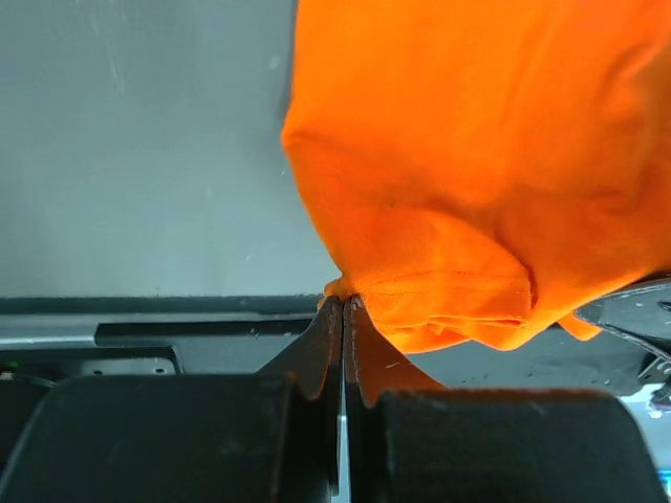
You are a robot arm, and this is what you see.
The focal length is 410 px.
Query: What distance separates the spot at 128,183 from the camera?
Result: about 20.0 centimeters
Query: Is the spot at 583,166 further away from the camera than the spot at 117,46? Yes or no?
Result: yes
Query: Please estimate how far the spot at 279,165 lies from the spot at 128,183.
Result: about 7.5 centimeters
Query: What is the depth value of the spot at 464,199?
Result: about 19.8 centimeters
